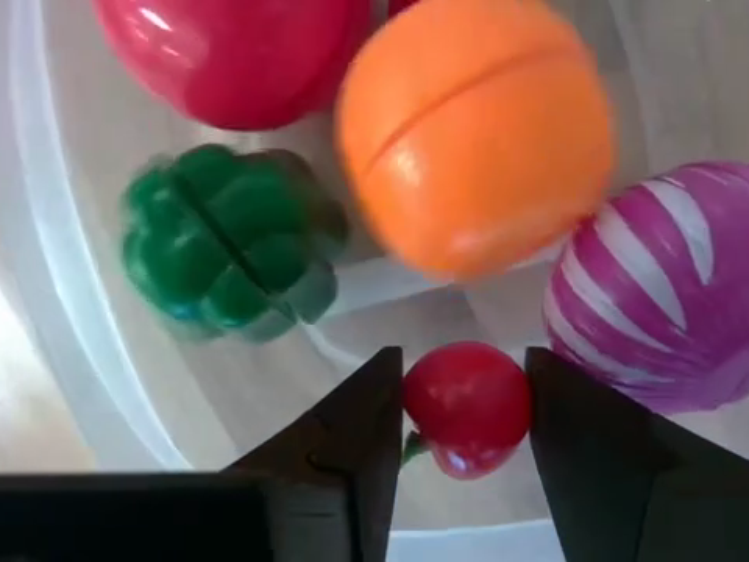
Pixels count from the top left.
In my own camera frame, to point at the pink crinkled ball I have to go up.
The end effector reaches the green pepper with its fingertips after moving 4.7 cm to the left, 3.3 cm up and 0.1 cm forward.
The red tomato near (465, 389) sits 1.8 cm from the gripper's fingertips.
In the left-right direction, the pink crinkled ball is displaced from the claw by 3.4 cm to the right.
The distance between the camera and the pink crinkled ball comes out to 8.4 cm.
